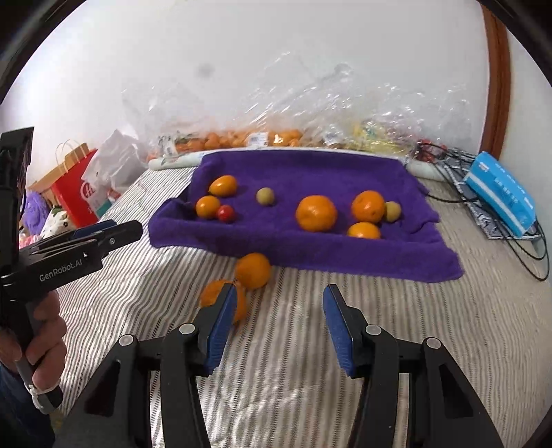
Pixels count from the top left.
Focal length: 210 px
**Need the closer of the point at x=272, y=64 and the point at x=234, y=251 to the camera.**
the point at x=234, y=251

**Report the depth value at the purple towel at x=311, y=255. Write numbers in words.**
twenty centimetres

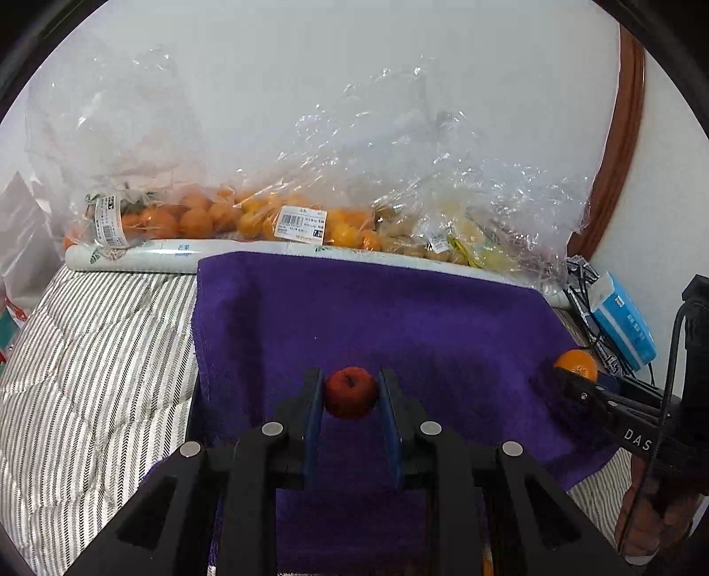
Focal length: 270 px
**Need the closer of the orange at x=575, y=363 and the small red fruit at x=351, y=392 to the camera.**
the small red fruit

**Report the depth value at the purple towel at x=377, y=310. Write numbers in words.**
twenty-three centimetres

